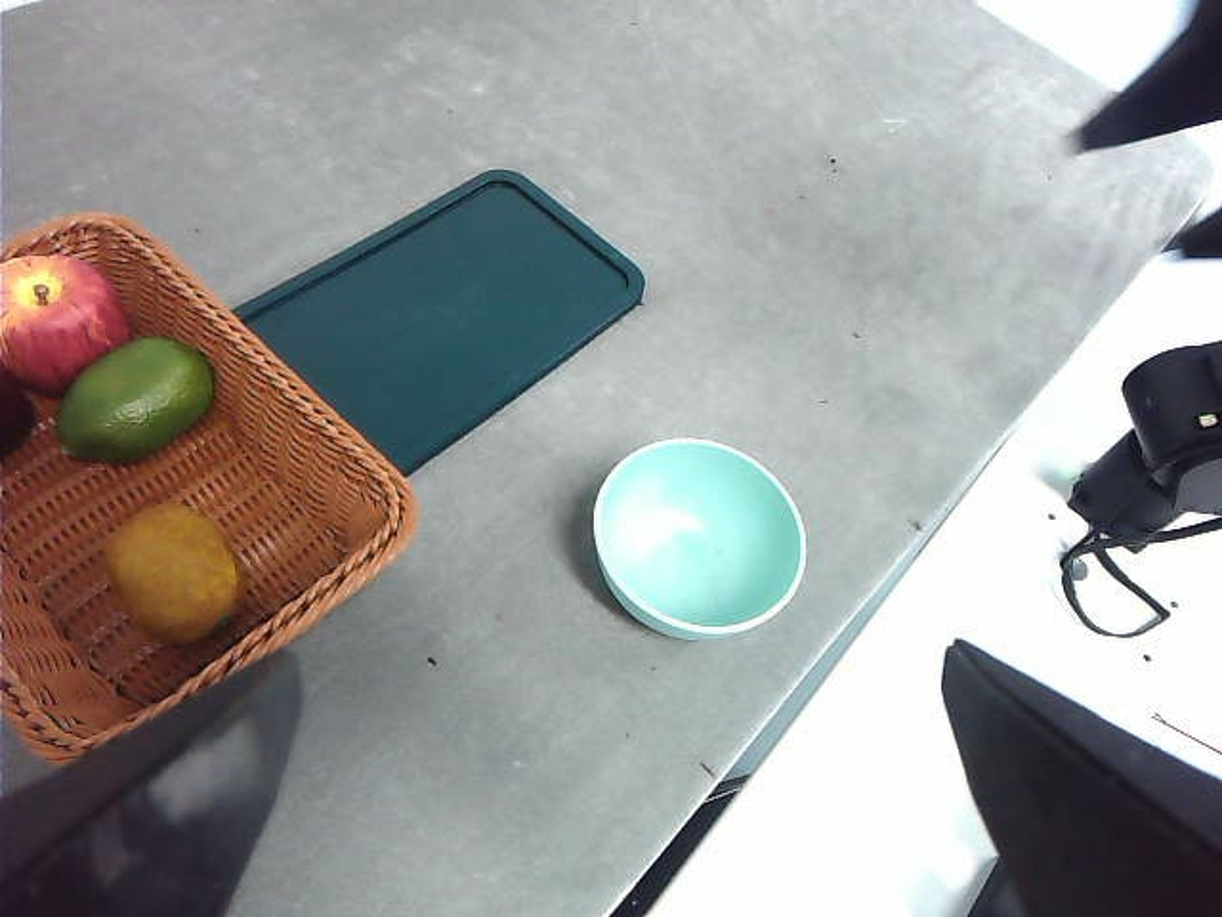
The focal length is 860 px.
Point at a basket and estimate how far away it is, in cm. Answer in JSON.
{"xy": [312, 507], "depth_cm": 48.7}
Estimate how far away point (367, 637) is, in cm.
47.0
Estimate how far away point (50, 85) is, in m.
0.65
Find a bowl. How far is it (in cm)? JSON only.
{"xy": [697, 530], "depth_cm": 53.8}
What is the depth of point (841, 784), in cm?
47.4
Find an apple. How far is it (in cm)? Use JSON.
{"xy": [62, 314], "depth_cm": 45.3}
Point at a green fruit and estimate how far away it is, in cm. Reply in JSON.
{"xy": [146, 392], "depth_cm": 45.8}
